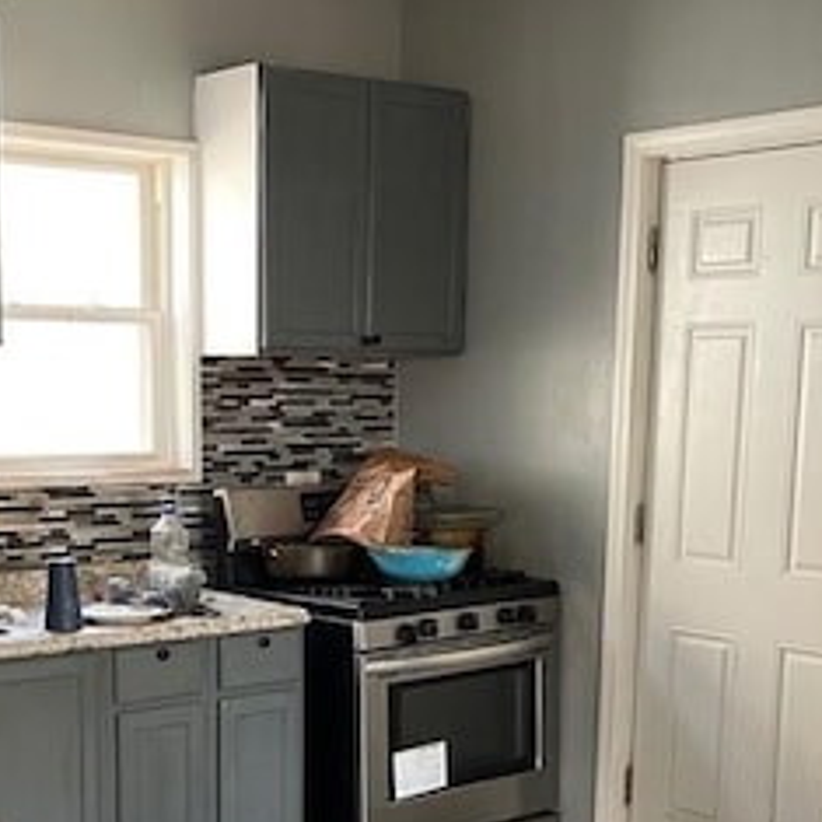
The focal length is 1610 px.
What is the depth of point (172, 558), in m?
4.422
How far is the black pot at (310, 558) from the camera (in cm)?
461.7
